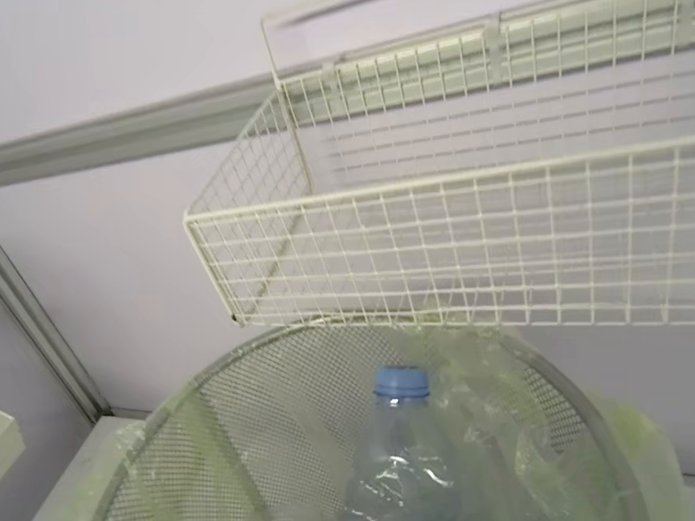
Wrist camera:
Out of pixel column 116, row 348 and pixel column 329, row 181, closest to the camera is pixel column 329, row 181.
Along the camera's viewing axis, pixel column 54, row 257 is 62 centimetres out.
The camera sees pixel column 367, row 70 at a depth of 38 centimetres.
